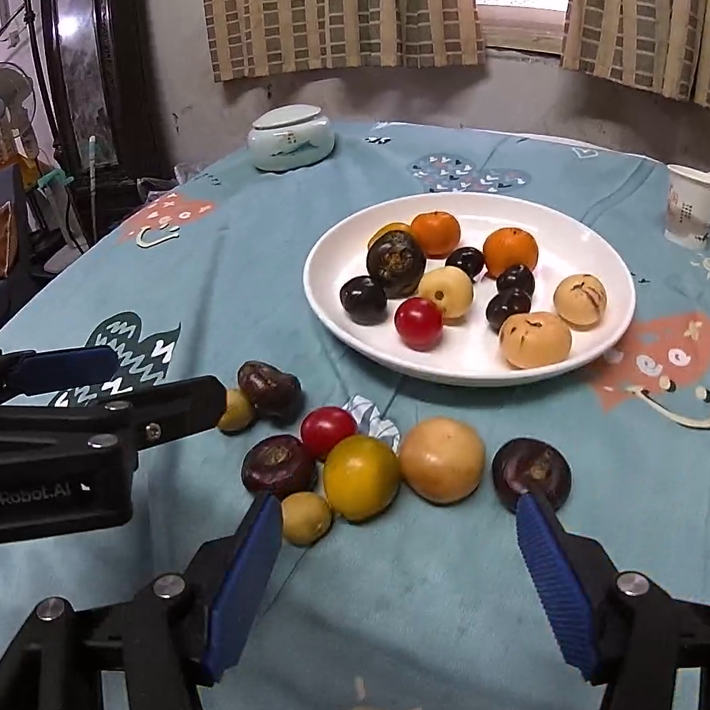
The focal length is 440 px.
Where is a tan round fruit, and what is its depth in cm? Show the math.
Position in the image: (441, 453)
Edge pixels: (442, 417), (442, 503)
Apparent span = 503 - 417 = 86 px
Physical span: about 4.4 cm
Depth = focal length * physical span / apparent span = 440 * 4.4 / 86 = 22.5 cm
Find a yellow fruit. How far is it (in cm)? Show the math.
Position in the image: (362, 468)
Edge pixels: (336, 512), (383, 443)
Apparent span = sqrt((383 - 336)^2 + (512 - 443)^2) = 83 px
Physical span: about 4.1 cm
Depth = focal length * physical span / apparent span = 440 * 4.1 / 83 = 21.7 cm
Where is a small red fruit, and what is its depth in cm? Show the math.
Position in the image: (326, 426)
Edge pixels: (305, 445), (346, 412)
Apparent span = sqrt((346 - 305)^2 + (445 - 412)^2) = 53 px
Physical span: about 2.9 cm
Depth = focal length * physical span / apparent span = 440 * 2.9 / 53 = 24.1 cm
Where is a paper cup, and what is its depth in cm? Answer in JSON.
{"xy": [695, 191], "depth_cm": 34.7}
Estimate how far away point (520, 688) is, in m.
0.155
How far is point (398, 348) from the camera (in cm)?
29.6
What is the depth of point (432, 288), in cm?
29.8
